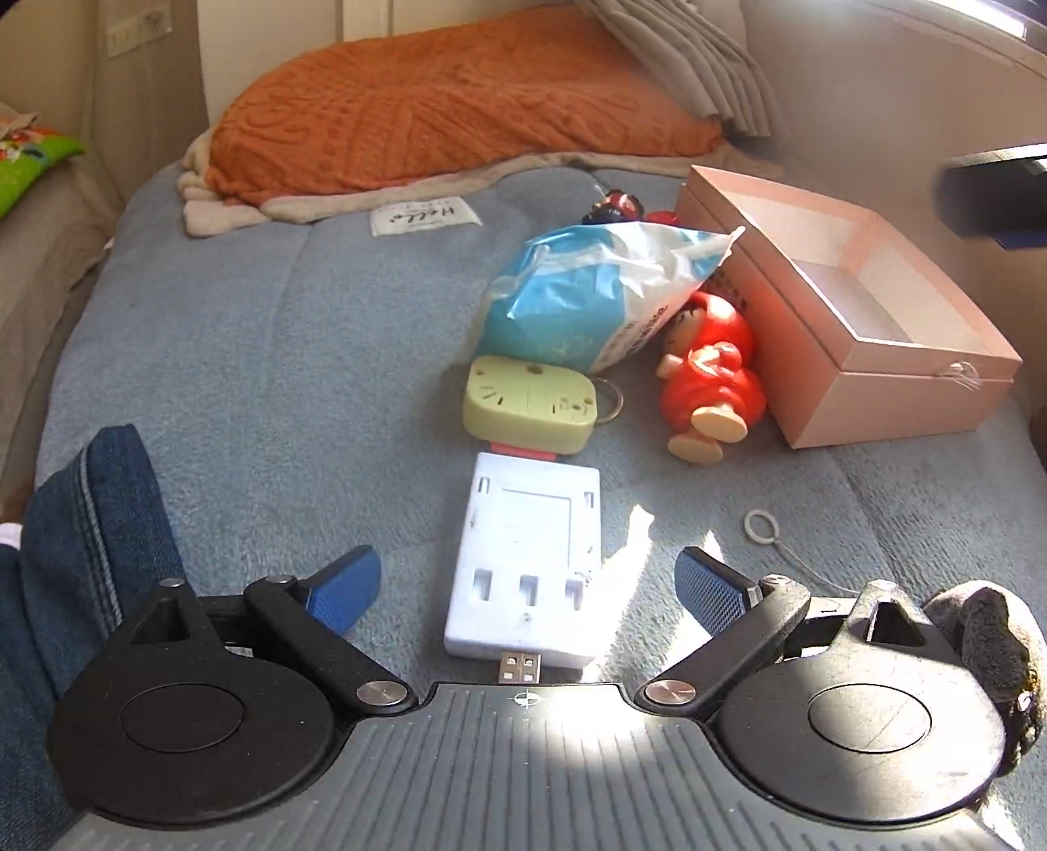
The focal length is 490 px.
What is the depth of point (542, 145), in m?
0.430
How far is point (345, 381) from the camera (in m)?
0.225
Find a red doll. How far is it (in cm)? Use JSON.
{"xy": [710, 380], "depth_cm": 19.6}
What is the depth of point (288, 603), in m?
0.082
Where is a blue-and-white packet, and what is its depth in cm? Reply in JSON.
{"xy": [589, 302], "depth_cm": 19.3}
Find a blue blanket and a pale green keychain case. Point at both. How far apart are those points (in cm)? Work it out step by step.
Blue blanket: at (262, 367), depth: about 22.8 cm
Pale green keychain case: at (531, 403), depth: about 19.1 cm
Gap across the image: about 14.0 cm
Depth gap = 22.8 - 19.1 = 3.7 cm
Straight-line distance = sqrt(gap across the image^2 + depth gap^2) = sqrt(14.0^2 + 3.7^2) = 14.5 cm
